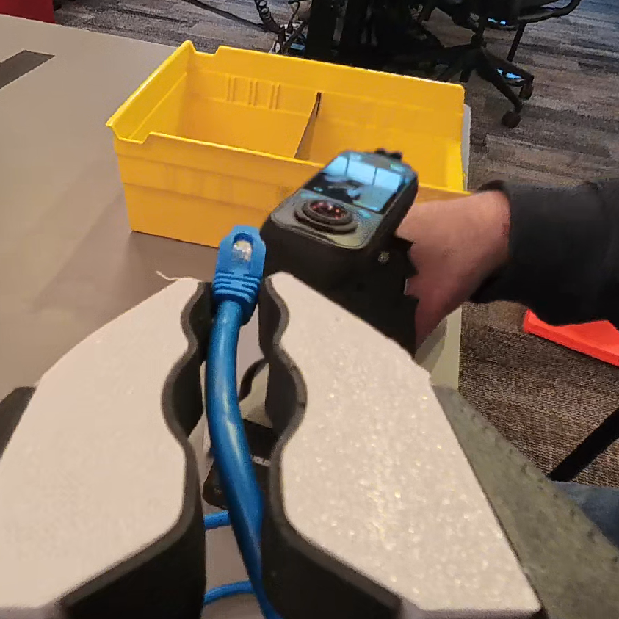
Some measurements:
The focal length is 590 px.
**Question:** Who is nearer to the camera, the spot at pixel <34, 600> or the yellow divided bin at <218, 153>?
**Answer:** spot at pixel <34, 600>

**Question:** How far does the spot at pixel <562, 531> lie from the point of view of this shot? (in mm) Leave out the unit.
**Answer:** 74

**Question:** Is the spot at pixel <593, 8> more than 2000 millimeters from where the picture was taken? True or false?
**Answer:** true

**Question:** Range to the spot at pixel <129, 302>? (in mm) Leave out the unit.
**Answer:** 448

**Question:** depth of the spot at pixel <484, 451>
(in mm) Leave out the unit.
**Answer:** 85

